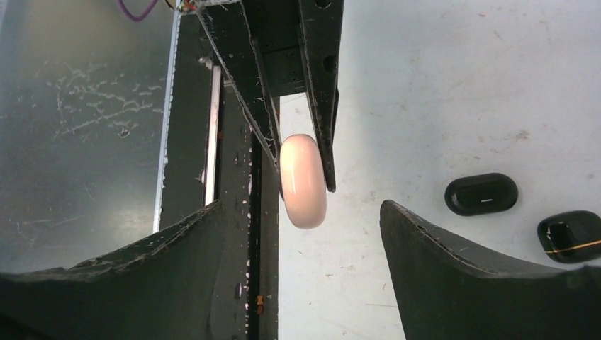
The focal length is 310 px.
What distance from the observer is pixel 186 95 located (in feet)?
1.350

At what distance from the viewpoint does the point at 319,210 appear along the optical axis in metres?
0.164

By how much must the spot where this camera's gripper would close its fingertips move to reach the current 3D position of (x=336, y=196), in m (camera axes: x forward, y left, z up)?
(0.197, -0.039, -0.012)

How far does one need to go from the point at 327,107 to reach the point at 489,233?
241 mm

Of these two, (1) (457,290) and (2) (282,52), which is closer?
(1) (457,290)

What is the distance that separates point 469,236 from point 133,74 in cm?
48.3

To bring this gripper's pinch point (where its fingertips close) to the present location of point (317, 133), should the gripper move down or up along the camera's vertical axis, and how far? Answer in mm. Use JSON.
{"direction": "up", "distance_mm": 40}

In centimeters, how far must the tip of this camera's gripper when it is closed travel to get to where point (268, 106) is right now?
6.1

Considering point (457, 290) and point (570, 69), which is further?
point (570, 69)

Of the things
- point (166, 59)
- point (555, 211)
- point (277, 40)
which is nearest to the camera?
point (277, 40)

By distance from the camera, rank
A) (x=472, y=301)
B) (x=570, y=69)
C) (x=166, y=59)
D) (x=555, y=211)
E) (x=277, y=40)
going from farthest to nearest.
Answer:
(x=166, y=59)
(x=570, y=69)
(x=555, y=211)
(x=277, y=40)
(x=472, y=301)

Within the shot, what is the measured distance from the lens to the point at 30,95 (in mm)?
475

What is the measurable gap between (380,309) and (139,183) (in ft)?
1.086

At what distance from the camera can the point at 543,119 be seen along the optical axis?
0.318 meters

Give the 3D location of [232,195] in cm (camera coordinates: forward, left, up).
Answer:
(37.0, 8.6, -3.0)

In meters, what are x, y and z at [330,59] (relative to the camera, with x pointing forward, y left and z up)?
(0.160, -0.014, 0.058)

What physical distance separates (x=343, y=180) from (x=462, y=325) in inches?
10.95

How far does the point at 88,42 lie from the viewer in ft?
1.554

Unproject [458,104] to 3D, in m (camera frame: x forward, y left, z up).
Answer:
(0.340, -0.174, 0.074)

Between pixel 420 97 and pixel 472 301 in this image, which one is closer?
pixel 472 301

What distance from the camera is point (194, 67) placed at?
1.375 feet

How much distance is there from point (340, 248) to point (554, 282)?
29.6cm

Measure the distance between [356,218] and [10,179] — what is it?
504 millimetres

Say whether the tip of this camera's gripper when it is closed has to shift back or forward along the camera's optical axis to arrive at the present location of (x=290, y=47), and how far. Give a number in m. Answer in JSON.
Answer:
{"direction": "forward", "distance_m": 0.029}

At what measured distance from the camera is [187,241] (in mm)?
100

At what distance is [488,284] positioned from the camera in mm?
61

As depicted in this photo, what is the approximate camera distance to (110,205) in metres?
0.399
